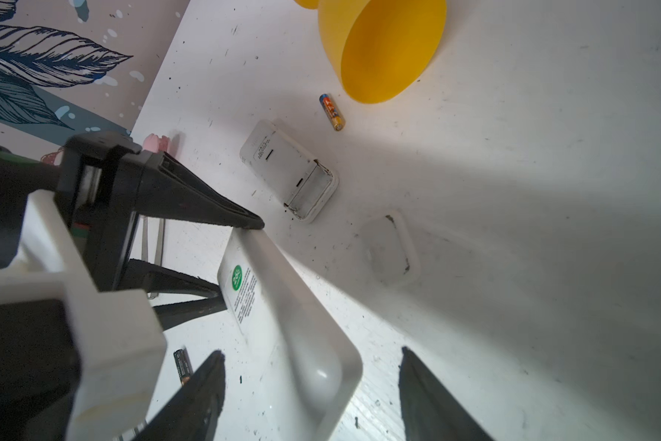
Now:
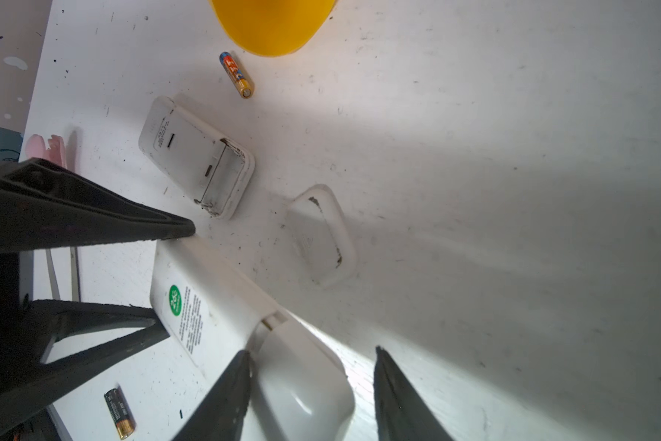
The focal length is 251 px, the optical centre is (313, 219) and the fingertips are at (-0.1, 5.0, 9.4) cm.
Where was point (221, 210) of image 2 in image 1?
[305, 215]
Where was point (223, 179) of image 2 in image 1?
[309, 191]
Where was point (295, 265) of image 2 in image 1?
[364, 268]
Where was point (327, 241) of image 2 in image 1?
[398, 252]
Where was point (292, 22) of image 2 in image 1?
[386, 80]
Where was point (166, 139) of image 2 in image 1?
[266, 153]
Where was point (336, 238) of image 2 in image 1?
[406, 250]
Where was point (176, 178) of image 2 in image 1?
[270, 184]
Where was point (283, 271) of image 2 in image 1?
[353, 272]
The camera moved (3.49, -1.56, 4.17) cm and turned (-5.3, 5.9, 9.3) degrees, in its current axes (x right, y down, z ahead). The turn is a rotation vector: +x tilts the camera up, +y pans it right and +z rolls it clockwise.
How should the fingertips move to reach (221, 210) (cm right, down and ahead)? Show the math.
In image 1: (305, 215)
Lens distortion: small
With the camera's turn undone = (305, 215) rotated by (5.3, -5.9, -9.3) degrees = (276, 195)
Shift in x = 276 - 221 = 55 px
Pixels from centre = 276 - 313 = -37 px
Depth = (focal length × move right - pixels from centre × move ahead) / shift = (251 × 3.49 - (-37) × 4.17) / 55 = (875.99 - (-154.29)) / 55 = 1030.28 / 55 = 18.7 cm
Right of the camera = (x - centre x) × depth / focal length = (221 - 313) × 18.7 / 251 = -6.9 cm
Down from the camera = (y - centre y) × depth / focal length = (210 - 219) × 18.7 / 251 = -0.7 cm
Offset = (right, down, depth) - fingertips = (-6.9, -0.7, 18.7) - (-0.1, 5.0, 9.4) = (-6.8, -5.7, 9.3) cm
Between the fingers? no
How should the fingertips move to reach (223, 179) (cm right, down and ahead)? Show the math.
In image 1: (309, 191)
Lens distortion: small
With the camera's turn undone = (309, 191) rotated by (5.3, -5.9, -9.3) degrees = (276, 170)
Shift in x = 276 - 223 = 53 px
Pixels from centre = 276 - 313 = -37 px
Depth = (focal length × move right - pixels from centre × move ahead) / shift = (251 × 3.49 - (-37) × 4.17) / 53 = (875.99 - (-154.29)) / 53 = 1030.28 / 53 = 19.4 cm
Right of the camera ≈ -6.9 cm
Down from the camera ≈ -2.9 cm
Offset = (right, down, depth) - fingertips = (-6.9, -2.9, 19.4) - (-0.1, 5.0, 9.4) = (-6.8, -7.9, 10.0) cm
Between the fingers? no
